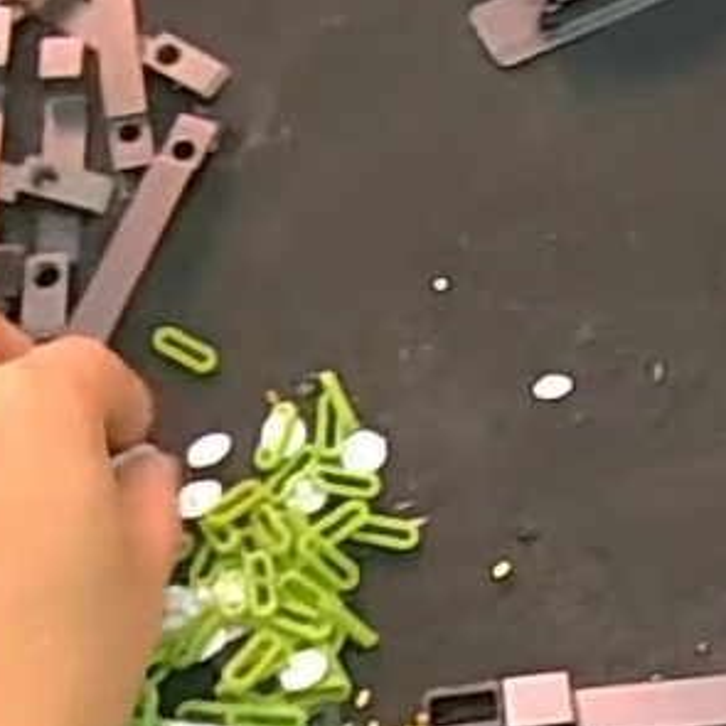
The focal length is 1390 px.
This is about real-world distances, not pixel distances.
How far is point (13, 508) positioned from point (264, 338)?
0.128m

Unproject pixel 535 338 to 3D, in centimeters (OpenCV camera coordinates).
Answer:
(5.0, -0.7, 39.5)

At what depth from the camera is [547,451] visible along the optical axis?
14.97 inches

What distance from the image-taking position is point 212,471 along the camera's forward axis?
38.5 centimetres

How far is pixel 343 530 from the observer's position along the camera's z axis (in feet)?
1.220

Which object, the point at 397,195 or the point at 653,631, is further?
the point at 397,195

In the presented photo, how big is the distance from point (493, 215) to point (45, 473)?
0.170 meters

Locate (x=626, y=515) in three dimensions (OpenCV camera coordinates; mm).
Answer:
(71, 41, 370)

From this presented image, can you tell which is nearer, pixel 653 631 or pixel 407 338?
pixel 653 631

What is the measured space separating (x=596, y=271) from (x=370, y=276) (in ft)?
0.217

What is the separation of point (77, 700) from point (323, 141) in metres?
0.199

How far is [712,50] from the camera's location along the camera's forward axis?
42.5cm

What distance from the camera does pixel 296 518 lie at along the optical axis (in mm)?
376

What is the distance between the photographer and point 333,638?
357mm

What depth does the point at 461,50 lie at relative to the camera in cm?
43.2

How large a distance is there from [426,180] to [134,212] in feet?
0.282

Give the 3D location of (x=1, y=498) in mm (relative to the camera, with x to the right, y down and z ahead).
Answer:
(-71, 27, 287)

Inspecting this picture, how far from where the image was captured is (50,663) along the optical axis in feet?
0.913

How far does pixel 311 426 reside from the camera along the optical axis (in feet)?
1.264

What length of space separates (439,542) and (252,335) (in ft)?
0.268
